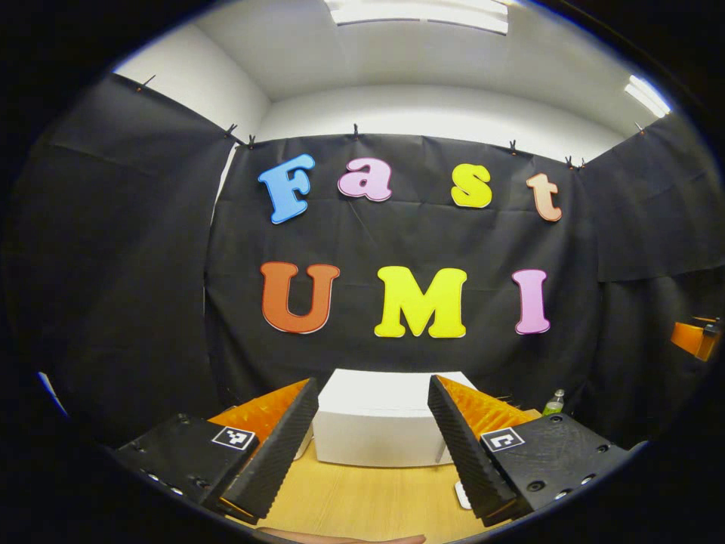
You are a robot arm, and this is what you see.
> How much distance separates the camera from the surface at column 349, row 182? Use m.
0.891
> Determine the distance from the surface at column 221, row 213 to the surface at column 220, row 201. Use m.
0.072
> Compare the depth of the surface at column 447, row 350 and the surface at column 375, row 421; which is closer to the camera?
surface at column 375, row 421
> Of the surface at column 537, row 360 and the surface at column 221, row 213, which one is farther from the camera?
surface at column 221, row 213
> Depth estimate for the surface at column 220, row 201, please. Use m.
0.890
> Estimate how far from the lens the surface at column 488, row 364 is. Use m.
0.738
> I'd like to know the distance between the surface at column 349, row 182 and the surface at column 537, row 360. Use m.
1.107
